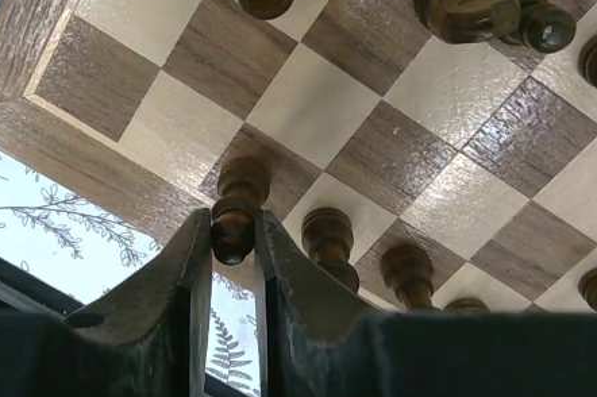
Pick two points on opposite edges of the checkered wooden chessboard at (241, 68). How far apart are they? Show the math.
Physical span ≈ 15.9 cm
Endpoints: (45, 68), (576, 68)
Span in the image = 576 − 45 = 531 px
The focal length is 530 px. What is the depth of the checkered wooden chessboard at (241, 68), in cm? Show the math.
Depth = focal length × physical span ÷ span in the image = 530 × 15.9 ÷ 531 = 15.9 cm
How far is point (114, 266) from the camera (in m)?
0.226
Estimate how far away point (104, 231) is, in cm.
21.9
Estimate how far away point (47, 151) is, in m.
0.178
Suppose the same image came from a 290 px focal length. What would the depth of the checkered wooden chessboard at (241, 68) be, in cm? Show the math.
Depth = focal length × physical span ÷ span in the image = 290 × 15.9 ÷ 531 = 8.7 cm
